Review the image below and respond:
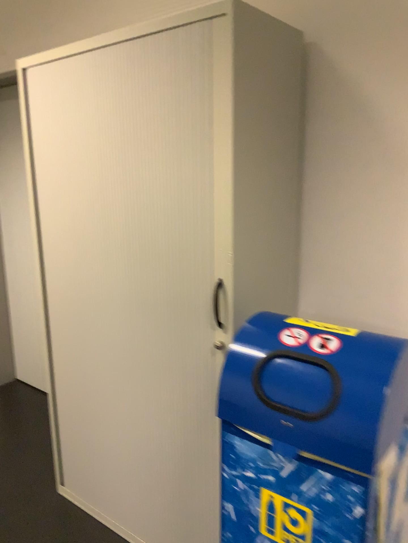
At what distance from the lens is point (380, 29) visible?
1.33 m

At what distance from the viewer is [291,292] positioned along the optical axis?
1670 mm

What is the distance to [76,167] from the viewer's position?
1622 mm

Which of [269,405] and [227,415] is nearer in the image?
[269,405]

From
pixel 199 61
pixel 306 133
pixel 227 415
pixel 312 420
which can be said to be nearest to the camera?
pixel 312 420

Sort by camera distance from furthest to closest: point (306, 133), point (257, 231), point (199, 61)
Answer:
point (306, 133)
point (257, 231)
point (199, 61)

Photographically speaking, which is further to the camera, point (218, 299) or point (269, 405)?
point (218, 299)

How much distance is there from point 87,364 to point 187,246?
29.5 inches

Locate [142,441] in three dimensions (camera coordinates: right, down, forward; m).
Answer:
(-0.22, 0.65, 1.66)

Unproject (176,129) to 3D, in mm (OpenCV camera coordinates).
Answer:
(-78, -397, 1316)

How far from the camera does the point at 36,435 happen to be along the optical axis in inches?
100

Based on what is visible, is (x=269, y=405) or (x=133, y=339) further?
(x=133, y=339)

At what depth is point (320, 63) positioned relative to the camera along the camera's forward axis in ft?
4.77

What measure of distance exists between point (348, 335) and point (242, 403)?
0.29m

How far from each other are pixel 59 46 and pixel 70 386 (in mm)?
1321

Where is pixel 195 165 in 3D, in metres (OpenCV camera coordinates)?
(-0.02, -0.29, 1.29)

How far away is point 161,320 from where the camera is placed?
4.90 ft

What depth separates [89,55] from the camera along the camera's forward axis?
1477 mm

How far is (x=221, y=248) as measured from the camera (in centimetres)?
129

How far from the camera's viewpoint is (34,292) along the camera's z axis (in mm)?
2838

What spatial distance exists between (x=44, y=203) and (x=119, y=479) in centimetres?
113

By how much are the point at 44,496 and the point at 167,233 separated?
58.5 inches

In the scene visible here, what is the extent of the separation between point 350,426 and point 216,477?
67 cm
